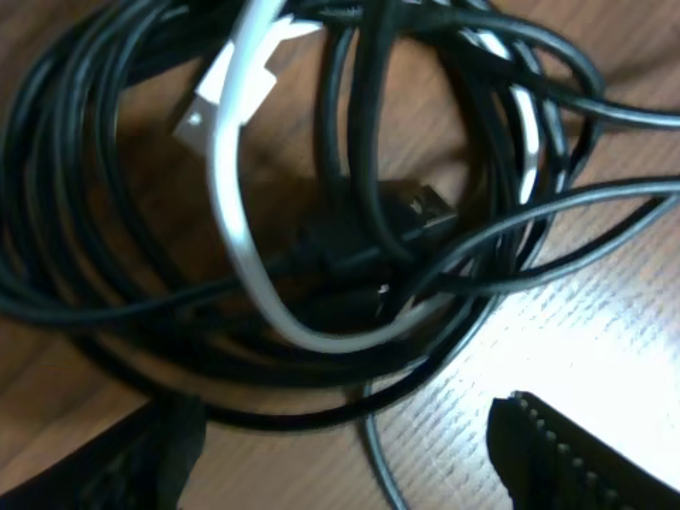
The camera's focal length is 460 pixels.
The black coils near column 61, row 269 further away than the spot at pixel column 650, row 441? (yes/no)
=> no
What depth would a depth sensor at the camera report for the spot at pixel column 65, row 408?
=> roughly 12.4 cm
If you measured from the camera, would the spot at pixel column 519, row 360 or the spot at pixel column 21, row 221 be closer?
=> the spot at pixel column 21, row 221
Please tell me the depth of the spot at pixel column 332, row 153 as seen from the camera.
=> roughly 12.0 cm
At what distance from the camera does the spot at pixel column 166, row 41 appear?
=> roughly 11.1 cm
